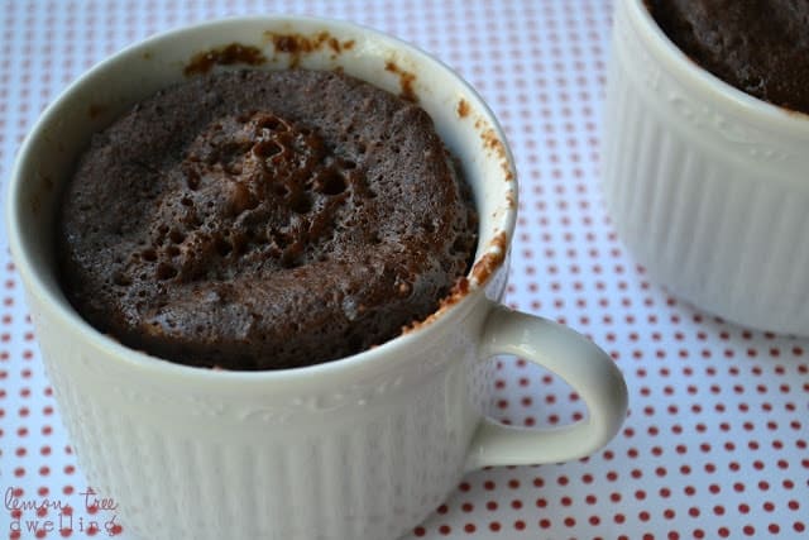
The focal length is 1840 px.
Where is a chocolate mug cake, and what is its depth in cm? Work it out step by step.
Pixel: (266, 221)
Edge pixels: (57, 240), (470, 202)
Size in pixels = √((470 − 57)² + (240 − 202)²) = 415 px
Physical size ≈ 7.4 cm
Distance from the camera = focal length × physical size / size in pixels = 1840 × 7.4 / 415 = 32.8 cm
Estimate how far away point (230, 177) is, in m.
0.332
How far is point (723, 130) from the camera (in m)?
0.347
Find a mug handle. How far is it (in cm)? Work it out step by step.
Pixel: (566, 367)
Edge pixels: (547, 462), (553, 321)
Size in pixels = √((553 − 547)² + (462 − 321)²) = 141 px
Physical size ≈ 2.4 cm
Distance from the camera = focal length × physical size / size in pixels = 1840 × 2.4 / 141 = 31.3 cm
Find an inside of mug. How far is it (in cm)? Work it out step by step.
Pixel: (261, 52)
Edge pixels: (29, 135), (480, 101)
Size in pixels = √((480 − 29)² + (135 − 101)²) = 452 px
Physical size ≈ 8.5 cm
Distance from the camera = focal length × physical size / size in pixels = 1840 × 8.5 / 452 = 34.6 cm
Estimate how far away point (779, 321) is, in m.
0.372
